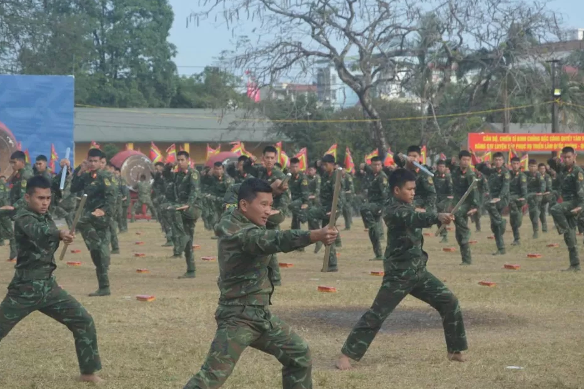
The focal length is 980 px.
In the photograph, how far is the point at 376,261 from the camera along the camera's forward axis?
20079 millimetres

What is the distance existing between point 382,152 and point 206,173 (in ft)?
62.7

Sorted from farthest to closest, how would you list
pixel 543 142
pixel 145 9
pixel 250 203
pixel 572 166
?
pixel 145 9
pixel 543 142
pixel 572 166
pixel 250 203

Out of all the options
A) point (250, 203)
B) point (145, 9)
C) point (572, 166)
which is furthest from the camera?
point (145, 9)

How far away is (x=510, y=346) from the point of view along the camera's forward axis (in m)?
10.4

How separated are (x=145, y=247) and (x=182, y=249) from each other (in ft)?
14.7

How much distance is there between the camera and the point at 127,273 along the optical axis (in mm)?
18164

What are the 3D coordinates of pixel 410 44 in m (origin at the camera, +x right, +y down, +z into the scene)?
(4.72, -5.98, 38.83)

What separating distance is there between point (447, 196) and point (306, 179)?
3.38 metres

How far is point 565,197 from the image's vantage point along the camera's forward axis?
708 inches

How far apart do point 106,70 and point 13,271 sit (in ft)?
157

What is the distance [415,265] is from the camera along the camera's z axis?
926 centimetres

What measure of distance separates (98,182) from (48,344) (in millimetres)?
4333

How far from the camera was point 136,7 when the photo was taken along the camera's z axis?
216ft

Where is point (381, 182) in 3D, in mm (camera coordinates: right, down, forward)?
(1697, -220, 18495)

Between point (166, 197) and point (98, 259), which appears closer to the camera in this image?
point (98, 259)

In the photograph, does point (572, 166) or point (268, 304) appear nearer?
point (268, 304)

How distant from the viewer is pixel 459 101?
43478 mm

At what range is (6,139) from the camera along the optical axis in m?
35.1

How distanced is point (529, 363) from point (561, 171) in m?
9.60

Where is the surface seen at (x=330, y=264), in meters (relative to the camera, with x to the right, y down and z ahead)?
(0.71, 1.30, 17.96)

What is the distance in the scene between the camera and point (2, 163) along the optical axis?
35.1 meters

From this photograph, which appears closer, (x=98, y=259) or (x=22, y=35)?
(x=98, y=259)
